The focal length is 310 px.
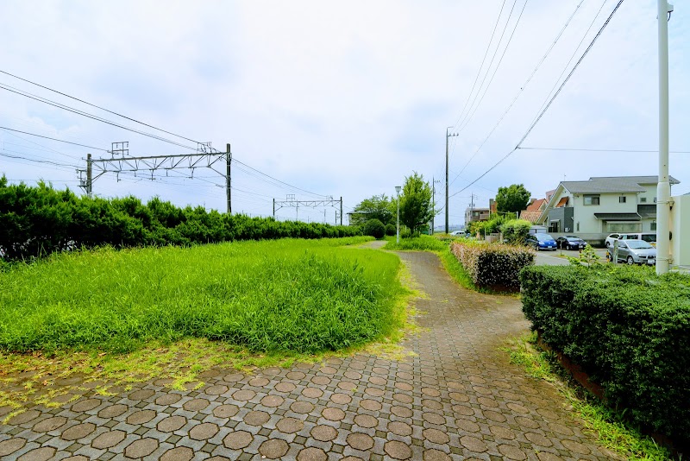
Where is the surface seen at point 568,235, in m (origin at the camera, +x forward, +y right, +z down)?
(31.47, 22.61, 0.48)

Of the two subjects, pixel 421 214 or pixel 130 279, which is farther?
pixel 421 214

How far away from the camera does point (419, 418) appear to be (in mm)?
2574

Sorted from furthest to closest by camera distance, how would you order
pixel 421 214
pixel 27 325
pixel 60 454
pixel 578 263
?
pixel 421 214 > pixel 578 263 > pixel 27 325 > pixel 60 454

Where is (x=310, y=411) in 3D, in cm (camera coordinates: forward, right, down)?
(252, -28, 146)

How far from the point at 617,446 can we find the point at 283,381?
2739 millimetres

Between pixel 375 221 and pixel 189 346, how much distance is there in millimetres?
42191

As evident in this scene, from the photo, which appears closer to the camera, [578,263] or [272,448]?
[272,448]

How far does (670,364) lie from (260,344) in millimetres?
3588

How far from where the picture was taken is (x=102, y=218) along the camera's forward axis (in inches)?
336

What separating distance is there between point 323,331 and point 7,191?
23.5 feet

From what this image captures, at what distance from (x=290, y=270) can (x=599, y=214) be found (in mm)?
38613

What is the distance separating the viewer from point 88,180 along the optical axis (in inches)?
662

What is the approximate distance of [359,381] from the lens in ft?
10.3

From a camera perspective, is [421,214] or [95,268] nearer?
[95,268]

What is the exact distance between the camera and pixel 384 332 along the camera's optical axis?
183 inches

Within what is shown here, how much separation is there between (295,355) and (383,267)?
18.6 ft

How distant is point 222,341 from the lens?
148 inches

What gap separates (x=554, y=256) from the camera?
20000 millimetres

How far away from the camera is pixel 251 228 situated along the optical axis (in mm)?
18531

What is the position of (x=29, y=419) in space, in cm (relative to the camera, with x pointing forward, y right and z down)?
(224, -227, 136)

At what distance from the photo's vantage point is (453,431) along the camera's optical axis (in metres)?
2.43

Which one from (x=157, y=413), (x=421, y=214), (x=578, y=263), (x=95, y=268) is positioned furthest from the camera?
(x=421, y=214)
